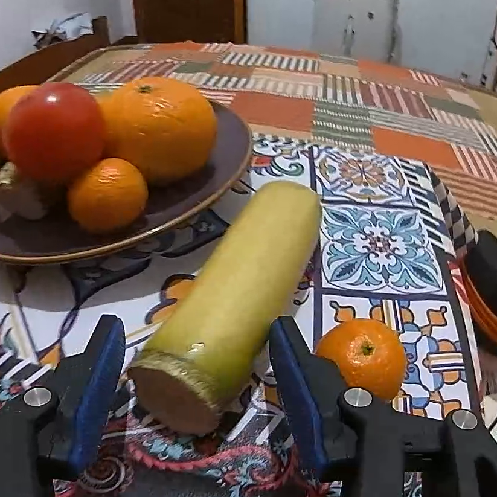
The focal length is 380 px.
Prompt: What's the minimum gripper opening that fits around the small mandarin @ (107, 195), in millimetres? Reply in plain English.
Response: The width across the small mandarin @ (107, 195) works out to 37 millimetres.

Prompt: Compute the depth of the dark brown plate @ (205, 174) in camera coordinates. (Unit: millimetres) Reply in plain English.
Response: The dark brown plate @ (205, 174) lies at roughly 201 millimetres from the camera.

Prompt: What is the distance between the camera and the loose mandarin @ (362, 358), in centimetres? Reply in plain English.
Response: The distance between the lens and the loose mandarin @ (362, 358) is 10 centimetres.

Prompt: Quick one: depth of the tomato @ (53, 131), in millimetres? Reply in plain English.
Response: The depth of the tomato @ (53, 131) is 144 millimetres.

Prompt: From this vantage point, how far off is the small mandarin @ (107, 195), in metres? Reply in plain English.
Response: From the lens, the small mandarin @ (107, 195) is about 0.16 metres away.

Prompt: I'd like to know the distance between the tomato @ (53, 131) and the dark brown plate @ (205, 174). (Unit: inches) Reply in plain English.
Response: In the real scene, the tomato @ (53, 131) and the dark brown plate @ (205, 174) are separated by 3 inches, point to point.

